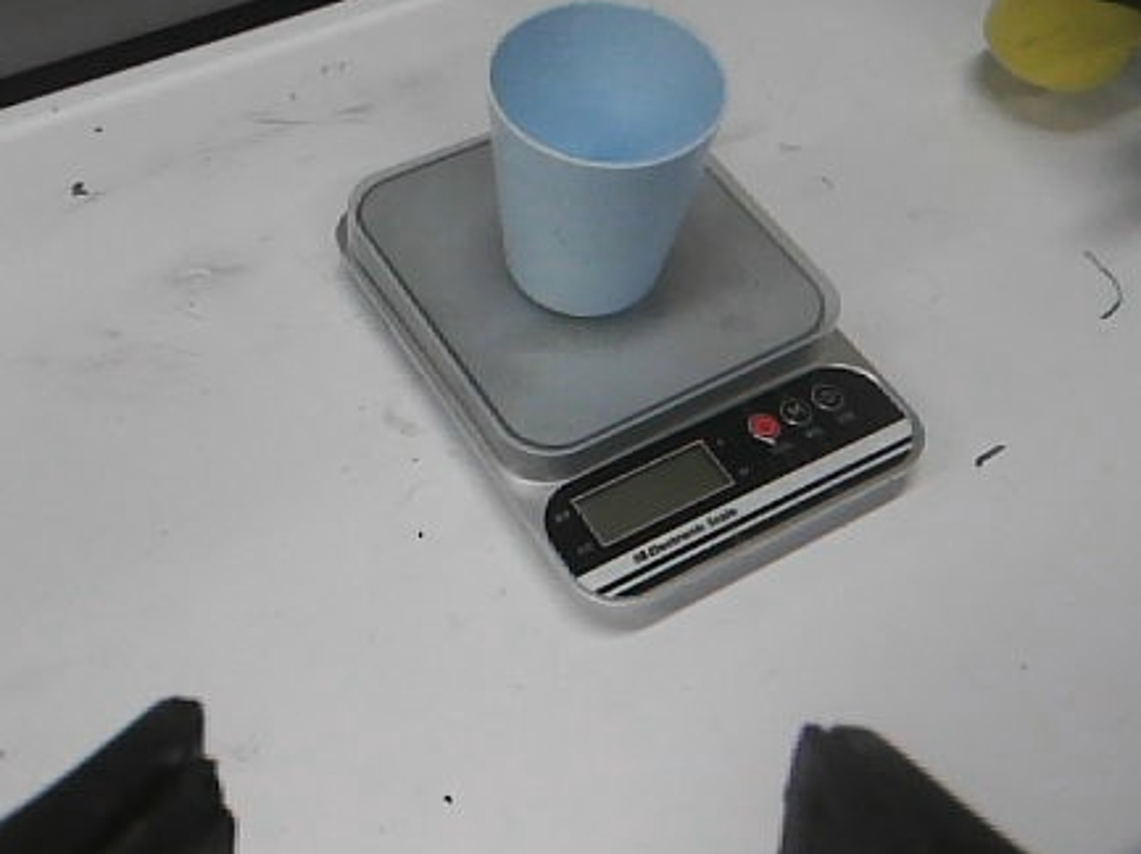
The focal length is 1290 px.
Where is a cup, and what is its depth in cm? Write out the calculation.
Pixel: (607, 88)
Endpoints: (608, 3), (608, 312)
Span in the image = 312 - 3 = 309 px
Real span ≈ 9.9 cm
Distance from the camera = focal length × real span / span in the image = 1290 × 9.9 / 309 = 41.3 cm
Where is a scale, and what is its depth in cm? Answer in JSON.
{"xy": [670, 444], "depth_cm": 45.0}
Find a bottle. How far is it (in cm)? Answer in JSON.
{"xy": [1063, 38], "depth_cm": 54.4}
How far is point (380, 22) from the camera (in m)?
0.601
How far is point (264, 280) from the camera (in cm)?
51.1
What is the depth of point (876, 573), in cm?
45.1
